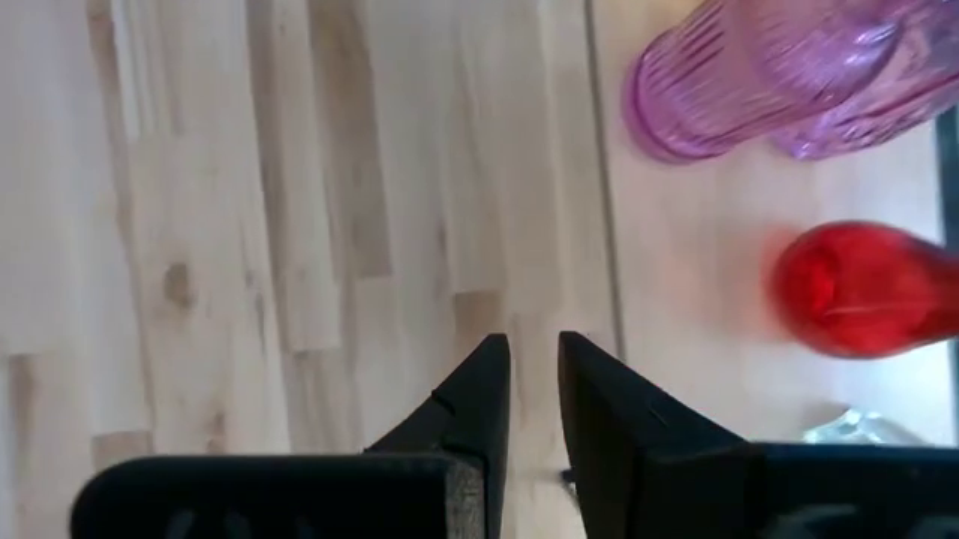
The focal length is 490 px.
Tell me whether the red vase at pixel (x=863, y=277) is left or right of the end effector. Right
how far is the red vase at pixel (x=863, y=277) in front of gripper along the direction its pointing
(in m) Approximately 0.105m
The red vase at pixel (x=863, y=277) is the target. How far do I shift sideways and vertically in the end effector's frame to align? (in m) Right: 0.157m; down: 0.024m
